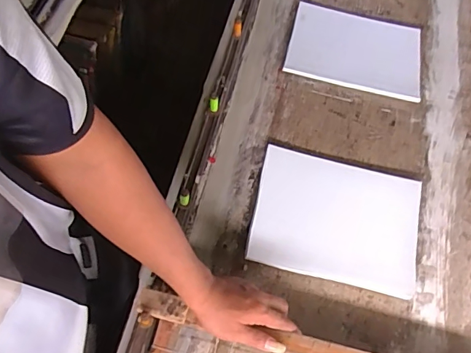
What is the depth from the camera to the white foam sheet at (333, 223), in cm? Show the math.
Edge pixels: (255, 201), (417, 241)
Actual size across the view ~ 28.5 cm
Apparent size = sqrt((417 - 255)**2 + (241 - 201)**2) = 167 px
Focal length ~ 440 px
Distance = focal length * actual size / apparent size = 440 * 28.5 / 167 = 75.1 cm
